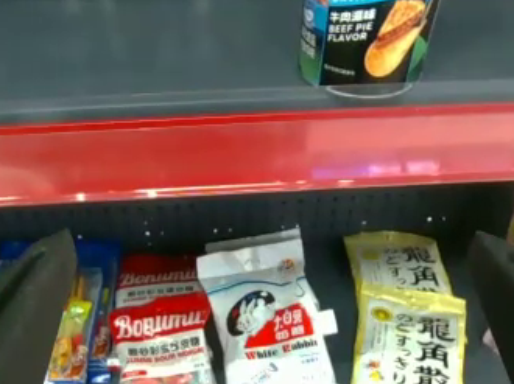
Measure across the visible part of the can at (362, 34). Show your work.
Actual span ≈ 5.9 cm
Opposite edges: (303, 31), (427, 39)
Span in pixels = sqrt((427 - 303)^2 + (39 - 31)^2) = 124 px
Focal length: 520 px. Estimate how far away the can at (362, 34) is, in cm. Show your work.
Distance from the camera = focal length * actual span / span in pixels = 520 * 5.9 / 124 = 24.7 cm
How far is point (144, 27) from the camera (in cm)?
32.5
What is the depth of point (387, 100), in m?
0.259
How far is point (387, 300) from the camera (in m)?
0.677
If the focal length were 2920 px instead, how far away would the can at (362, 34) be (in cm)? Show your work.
Distance from the camera = focal length * actual span / span in pixels = 2920 * 5.9 / 124 = 138.9 cm
